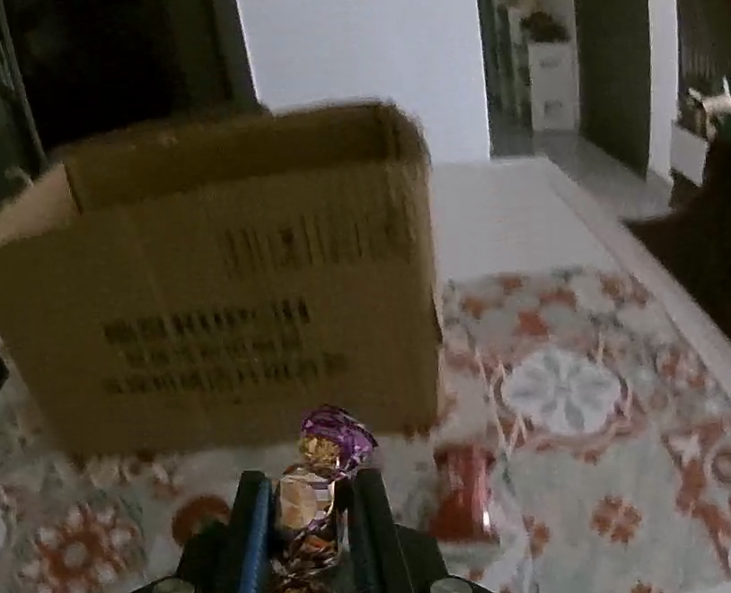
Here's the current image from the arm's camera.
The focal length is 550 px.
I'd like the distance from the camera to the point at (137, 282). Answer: 23.7 centimeters.
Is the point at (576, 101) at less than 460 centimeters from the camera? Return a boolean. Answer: True
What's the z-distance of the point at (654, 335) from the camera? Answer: 34.7 centimeters.
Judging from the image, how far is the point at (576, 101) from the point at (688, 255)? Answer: 311.6 centimeters.
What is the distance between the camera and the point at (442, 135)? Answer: 144.5 centimeters.
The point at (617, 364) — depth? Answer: 32.6 centimeters.
